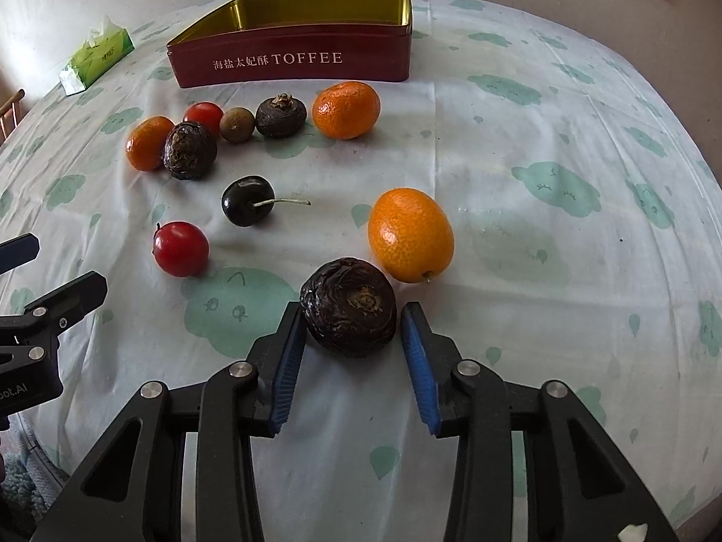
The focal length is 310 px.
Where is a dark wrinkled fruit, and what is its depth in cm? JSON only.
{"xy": [348, 313], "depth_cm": 10.3}
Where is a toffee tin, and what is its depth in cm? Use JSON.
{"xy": [295, 59], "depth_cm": 22.7}
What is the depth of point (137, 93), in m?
0.268
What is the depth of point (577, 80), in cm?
26.5
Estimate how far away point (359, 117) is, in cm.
17.1
